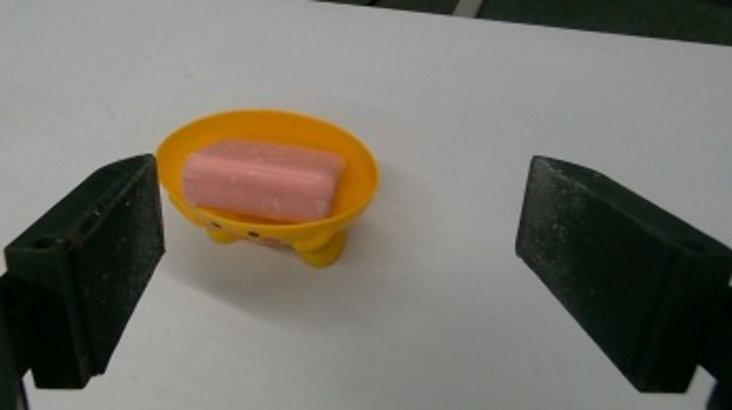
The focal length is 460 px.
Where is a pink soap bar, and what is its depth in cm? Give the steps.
Pixel: (268, 179)
Edge pixels: (186, 166), (333, 191)
Apparent size = sqrt((333 - 186)^2 + (191 - 166)^2) = 149 px
True size ≈ 7.3 cm
Depth = focal length * true size / apparent size = 460 * 7.3 / 149 = 22.5 cm
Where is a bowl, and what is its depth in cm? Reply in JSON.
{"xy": [270, 127], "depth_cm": 27.0}
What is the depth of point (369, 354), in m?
0.227
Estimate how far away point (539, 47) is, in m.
0.344
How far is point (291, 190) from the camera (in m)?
0.214
